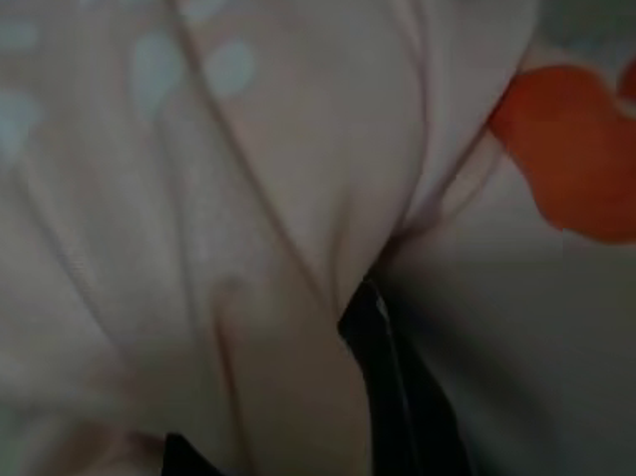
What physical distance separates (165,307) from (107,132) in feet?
0.082

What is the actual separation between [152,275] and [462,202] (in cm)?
5.0

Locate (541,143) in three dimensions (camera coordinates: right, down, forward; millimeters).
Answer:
(33, -14, 103)

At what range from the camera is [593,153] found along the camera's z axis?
103mm

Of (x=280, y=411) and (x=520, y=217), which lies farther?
(x=520, y=217)

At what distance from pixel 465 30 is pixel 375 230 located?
0.029 meters

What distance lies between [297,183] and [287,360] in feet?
0.073

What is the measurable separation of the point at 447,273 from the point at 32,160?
0.189 ft

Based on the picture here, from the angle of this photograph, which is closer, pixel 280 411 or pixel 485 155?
pixel 280 411

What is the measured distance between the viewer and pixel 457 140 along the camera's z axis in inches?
3.72

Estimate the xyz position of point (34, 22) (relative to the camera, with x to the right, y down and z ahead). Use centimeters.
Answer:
(-4.4, -3.3, 9.9)

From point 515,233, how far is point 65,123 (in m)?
0.064

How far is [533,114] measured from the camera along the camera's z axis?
4.09 inches

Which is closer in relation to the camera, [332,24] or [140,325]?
[140,325]

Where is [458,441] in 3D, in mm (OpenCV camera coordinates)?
(13, 20, 68)

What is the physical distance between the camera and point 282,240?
7.2 cm

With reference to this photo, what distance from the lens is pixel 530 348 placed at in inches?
3.57

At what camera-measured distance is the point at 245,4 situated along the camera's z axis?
0.327 feet

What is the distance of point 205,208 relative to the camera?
0.070m

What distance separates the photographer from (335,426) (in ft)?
0.221

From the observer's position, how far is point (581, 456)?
8.3 cm
